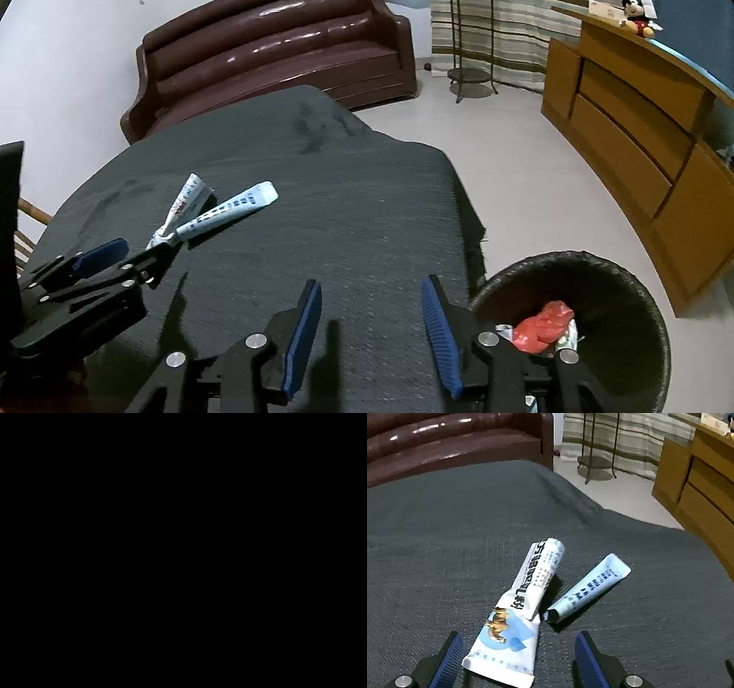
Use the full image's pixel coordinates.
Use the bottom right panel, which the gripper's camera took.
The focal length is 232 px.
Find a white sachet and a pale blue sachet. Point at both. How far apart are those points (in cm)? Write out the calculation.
White sachet: pixel (515, 622), depth ≈ 13.7 cm
Pale blue sachet: pixel (589, 588), depth ≈ 15.3 cm
Offset in the image plane ≈ 5.4 cm
Depth offset = 15.3 − 13.7 = 1.6 cm
Straight-line distance = √(offset in the image plane² + depth offset²) = √(5.4² + 1.6²) = 5.6 cm
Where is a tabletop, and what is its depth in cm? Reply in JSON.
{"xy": [369, 569], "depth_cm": 19.1}
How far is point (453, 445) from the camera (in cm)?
135.9
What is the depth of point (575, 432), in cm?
169.3
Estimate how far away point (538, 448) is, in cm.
141.5
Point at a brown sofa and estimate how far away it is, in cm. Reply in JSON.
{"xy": [429, 437], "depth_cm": 143.3}
